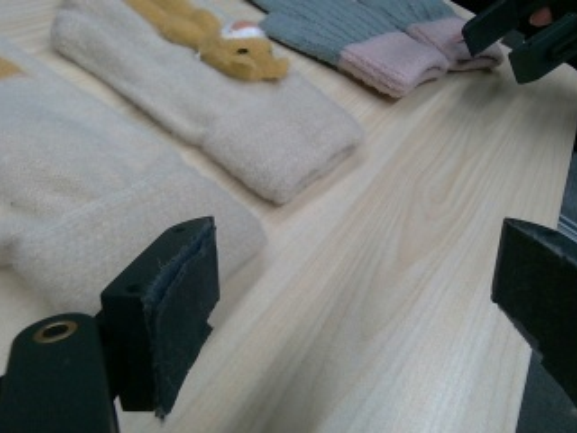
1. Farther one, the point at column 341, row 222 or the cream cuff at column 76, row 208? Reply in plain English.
Of the point at column 341, row 222 and the cream cuff at column 76, row 208, the one with the larger depth is the point at column 341, row 222.
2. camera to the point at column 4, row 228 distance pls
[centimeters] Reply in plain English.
Relative to the camera, the point at column 4, row 228 sits at a depth of 13.8 centimetres.
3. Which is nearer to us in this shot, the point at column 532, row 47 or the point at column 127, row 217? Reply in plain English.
Looking at the point at column 532, row 47 and the point at column 127, row 217, what sits nearer the lens is the point at column 127, row 217.
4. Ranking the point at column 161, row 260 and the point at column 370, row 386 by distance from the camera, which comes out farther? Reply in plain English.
Of the point at column 161, row 260 and the point at column 370, row 386, the more distant from the viewpoint is the point at column 370, row 386.
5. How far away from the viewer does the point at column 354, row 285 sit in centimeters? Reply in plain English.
The point at column 354, row 285 sits 16.9 centimetres from the camera.
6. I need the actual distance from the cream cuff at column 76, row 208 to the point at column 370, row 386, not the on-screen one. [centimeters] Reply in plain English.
The actual distance between the cream cuff at column 76, row 208 and the point at column 370, row 386 is close to 12.4 centimetres.
